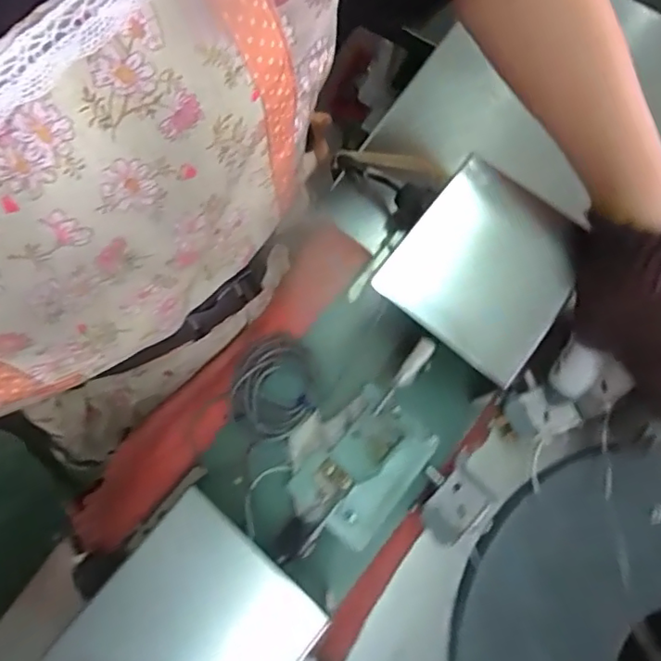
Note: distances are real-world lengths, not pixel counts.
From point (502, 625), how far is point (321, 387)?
20.4 cm

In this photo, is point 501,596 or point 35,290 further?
point 501,596

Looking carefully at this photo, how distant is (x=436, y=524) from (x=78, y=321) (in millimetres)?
280

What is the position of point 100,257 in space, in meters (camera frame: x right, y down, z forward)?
(-0.099, -0.032, 0.234)

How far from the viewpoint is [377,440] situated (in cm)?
40.1

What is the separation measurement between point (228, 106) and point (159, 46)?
0.123 feet

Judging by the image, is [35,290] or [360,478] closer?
[35,290]

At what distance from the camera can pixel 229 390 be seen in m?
0.43

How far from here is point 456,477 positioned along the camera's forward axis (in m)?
0.41

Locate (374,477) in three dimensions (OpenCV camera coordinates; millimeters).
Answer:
(28, 96, 396)

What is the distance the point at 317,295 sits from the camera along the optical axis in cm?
45.6

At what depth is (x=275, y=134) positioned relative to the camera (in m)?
0.27

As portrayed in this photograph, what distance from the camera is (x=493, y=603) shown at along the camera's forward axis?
1.419 feet

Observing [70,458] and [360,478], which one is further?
[70,458]

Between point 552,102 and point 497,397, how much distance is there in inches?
8.43

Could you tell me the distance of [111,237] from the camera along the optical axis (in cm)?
23.2

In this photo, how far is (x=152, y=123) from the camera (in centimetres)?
21.3

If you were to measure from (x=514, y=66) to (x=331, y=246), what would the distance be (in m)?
0.19

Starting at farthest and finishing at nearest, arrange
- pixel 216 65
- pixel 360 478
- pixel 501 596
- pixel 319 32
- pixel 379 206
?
pixel 379 206 > pixel 501 596 > pixel 360 478 > pixel 319 32 > pixel 216 65

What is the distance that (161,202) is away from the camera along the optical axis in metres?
0.24

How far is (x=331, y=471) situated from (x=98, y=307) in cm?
20.3

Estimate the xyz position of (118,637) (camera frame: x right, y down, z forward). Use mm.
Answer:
(-118, 167, 328)

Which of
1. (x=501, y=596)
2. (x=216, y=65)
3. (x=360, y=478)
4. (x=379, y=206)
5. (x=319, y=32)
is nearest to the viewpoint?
(x=216, y=65)
